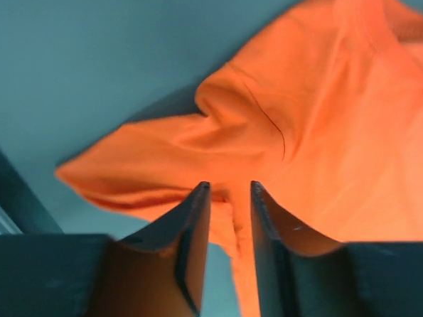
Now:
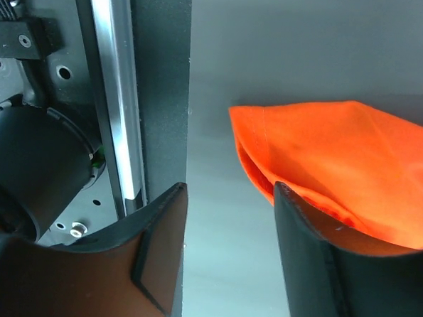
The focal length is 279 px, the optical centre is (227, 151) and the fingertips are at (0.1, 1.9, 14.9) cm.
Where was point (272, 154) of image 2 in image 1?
[105, 183]
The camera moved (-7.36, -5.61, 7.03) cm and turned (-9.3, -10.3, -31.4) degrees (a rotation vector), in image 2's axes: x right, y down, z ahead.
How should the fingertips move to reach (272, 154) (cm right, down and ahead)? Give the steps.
Match in image 1: (105, 183)
Lens distortion: small
With the camera's turn undone = (105, 183) rotated by (9.3, 10.3, 31.4) degrees = (171, 87)
Parallax in x = 171 - 272 = -101 px
Pixels from centre = 171 - 227 = -56 px
Depth = (focal length * move right - pixels from centre * move ahead) / parallax = (279 * (-7.36) - (-56) * 7.03) / (-101) = (-2053.44 - (-393.68)) / (-101) = -1659.76 / (-101) = 16.4 cm
Right of the camera = (x - centre x) * depth / focal length = (272 - 227) * 16.4 / 279 = 2.6 cm
Down from the camera = (y - centre y) * depth / focal length = (154 - 151) * 16.4 / 279 = 0.2 cm
From the fingertips = (right, down, depth) - fingertips = (2.6, 0.2, 16.4) - (0.1, 1.9, 14.9) = (2.5, -1.7, 1.5) cm
If I closed now, would that point be between the fingertips? no
